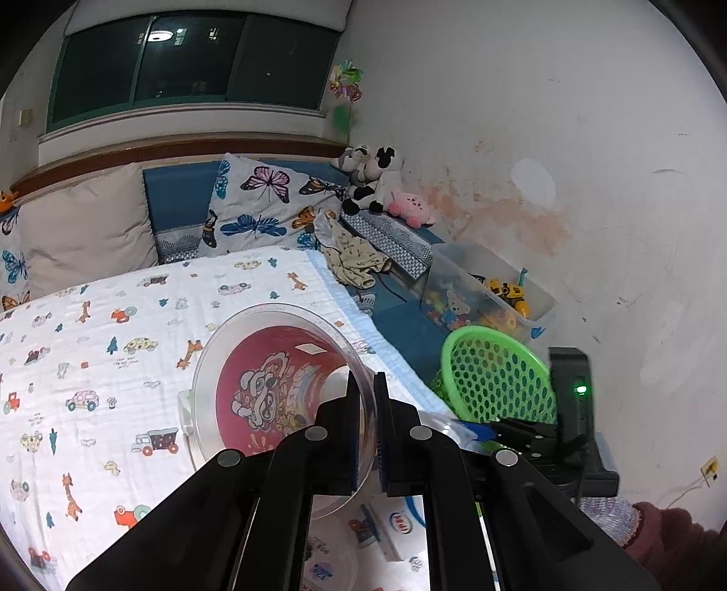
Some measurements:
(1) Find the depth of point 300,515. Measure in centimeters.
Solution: 4.8 centimetres.
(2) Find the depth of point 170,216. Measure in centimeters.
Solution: 87.8 centimetres.
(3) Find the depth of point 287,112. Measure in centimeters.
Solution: 149.4 centimetres.
